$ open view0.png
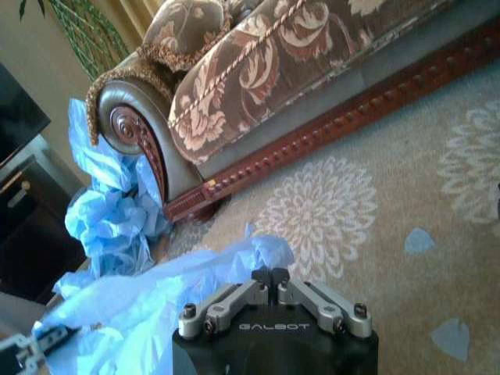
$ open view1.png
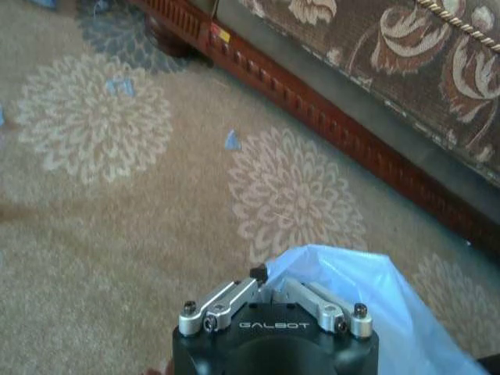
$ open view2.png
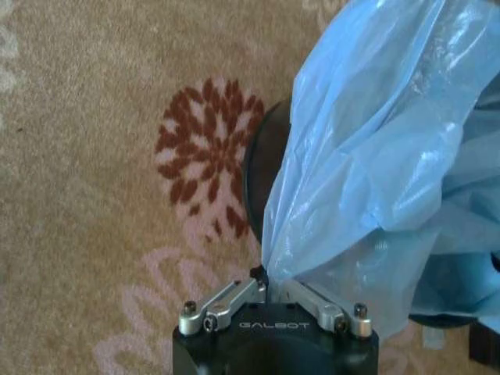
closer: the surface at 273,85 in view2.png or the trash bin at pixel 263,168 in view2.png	the trash bin at pixel 263,168 in view2.png
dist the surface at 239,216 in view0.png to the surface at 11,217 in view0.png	68 inches
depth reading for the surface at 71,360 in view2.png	13 inches
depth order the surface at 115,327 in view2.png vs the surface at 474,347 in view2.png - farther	the surface at 474,347 in view2.png
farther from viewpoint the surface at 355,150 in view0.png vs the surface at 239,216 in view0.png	the surface at 239,216 in view0.png
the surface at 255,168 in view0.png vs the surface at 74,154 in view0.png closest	the surface at 255,168 in view0.png
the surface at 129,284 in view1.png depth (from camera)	19 inches
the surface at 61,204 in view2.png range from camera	14 inches
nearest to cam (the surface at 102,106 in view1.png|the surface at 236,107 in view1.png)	the surface at 102,106 in view1.png
